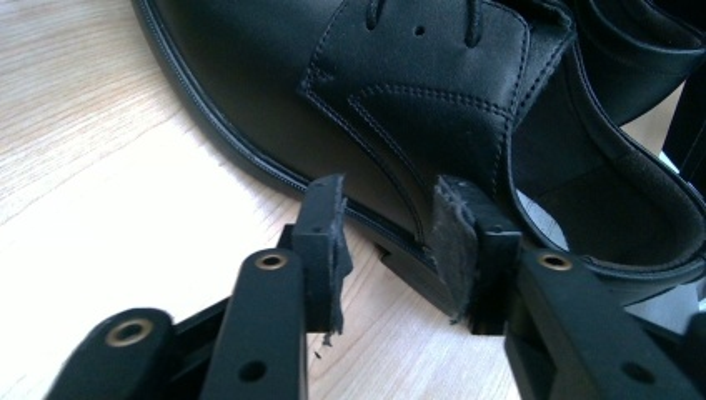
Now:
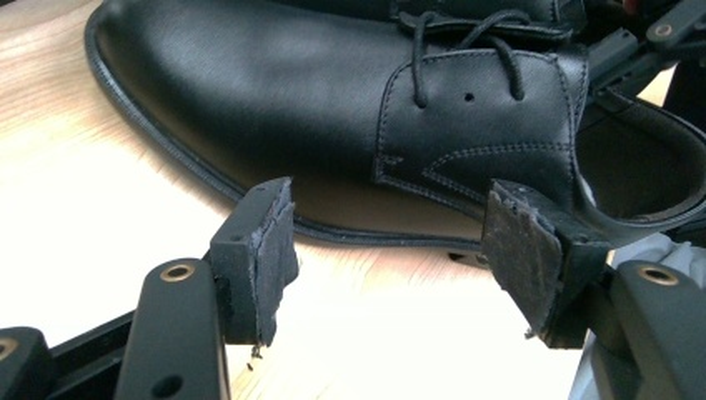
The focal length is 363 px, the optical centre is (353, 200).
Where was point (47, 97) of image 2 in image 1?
[97, 39]
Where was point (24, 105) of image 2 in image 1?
[75, 45]
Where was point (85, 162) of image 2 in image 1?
[132, 104]
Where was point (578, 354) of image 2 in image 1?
hidden
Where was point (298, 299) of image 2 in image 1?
hidden
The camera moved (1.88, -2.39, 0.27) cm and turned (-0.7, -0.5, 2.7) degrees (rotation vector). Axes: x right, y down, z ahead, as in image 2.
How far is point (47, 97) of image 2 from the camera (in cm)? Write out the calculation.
In image 1: (97, 39)
Lens distortion: small
With the camera's turn undone = (97, 39) rotated by (0.7, 0.5, -2.7) degrees = (93, 47)
Disparity in y = 47 - 97 = -50 px
Pixels from centre = 47 - 200 = -153 px
Depth = (focal length * move down - pixels from centre * move ahead) / disparity = (363 * (-2.39) - (-153) * 0.27) / (-50) = (-867.57 - (-41.31)) / (-50) = -826.26 / (-50) = 16.5 cm
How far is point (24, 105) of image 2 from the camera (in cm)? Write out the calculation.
In image 1: (75, 45)
Lens distortion: small
With the camera's turn undone = (75, 45) rotated by (0.7, 0.5, -2.7) degrees = (72, 54)
Disparity in y = 54 - 105 = -51 px
Pixels from centre = 54 - 200 = -146 px
Depth = (focal length * move down - pixels from centre * move ahead) / disparity = (363 * (-2.39) - (-146) * 0.27) / (-51) = (-867.57 - (-39.42)) / (-51) = -828.15 / (-51) = 16.2 cm
